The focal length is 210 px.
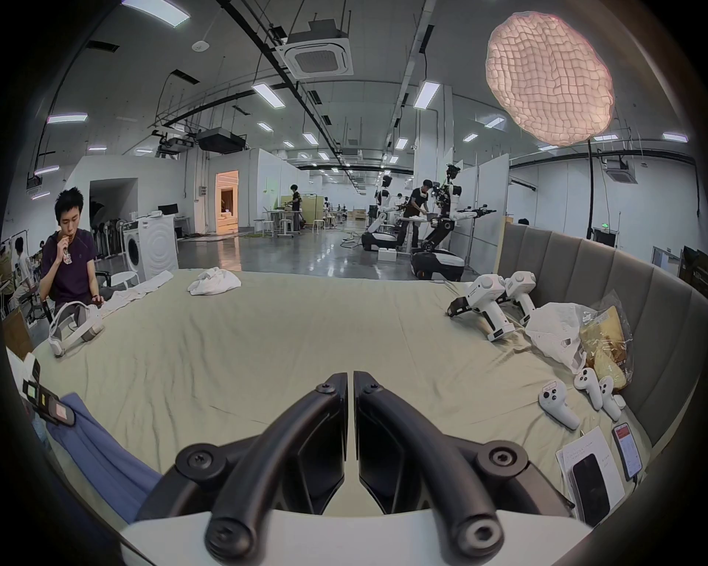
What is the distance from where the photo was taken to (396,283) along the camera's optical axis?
0.975 m

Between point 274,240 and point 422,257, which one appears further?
point 274,240

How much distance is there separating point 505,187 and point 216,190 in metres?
8.089

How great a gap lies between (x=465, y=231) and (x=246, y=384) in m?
3.890

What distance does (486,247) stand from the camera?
102.37 inches

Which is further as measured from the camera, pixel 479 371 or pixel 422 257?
pixel 422 257

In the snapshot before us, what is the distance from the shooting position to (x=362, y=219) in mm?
6695

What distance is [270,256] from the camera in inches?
143.14

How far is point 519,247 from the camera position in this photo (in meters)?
0.780

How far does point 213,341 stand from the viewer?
0.459 metres

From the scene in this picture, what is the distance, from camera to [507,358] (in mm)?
444

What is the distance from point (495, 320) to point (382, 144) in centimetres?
788.6

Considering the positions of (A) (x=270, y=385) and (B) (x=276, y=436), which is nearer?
(B) (x=276, y=436)

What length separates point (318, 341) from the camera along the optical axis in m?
0.518

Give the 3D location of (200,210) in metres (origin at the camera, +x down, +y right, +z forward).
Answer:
(-2.520, -5.342, 5.723)

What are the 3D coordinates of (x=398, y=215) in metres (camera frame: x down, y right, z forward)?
(-1.396, 0.894, 4.090)

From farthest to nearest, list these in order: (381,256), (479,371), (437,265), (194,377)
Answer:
(381,256), (437,265), (479,371), (194,377)

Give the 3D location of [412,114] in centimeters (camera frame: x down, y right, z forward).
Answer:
(-524.1, 178.2, 493.9)

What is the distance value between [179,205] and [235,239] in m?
3.044

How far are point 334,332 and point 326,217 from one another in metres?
6.512

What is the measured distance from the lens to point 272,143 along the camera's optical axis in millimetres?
6169

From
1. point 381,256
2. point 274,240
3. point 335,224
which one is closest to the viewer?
point 381,256

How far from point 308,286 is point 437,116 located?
658.1 centimetres
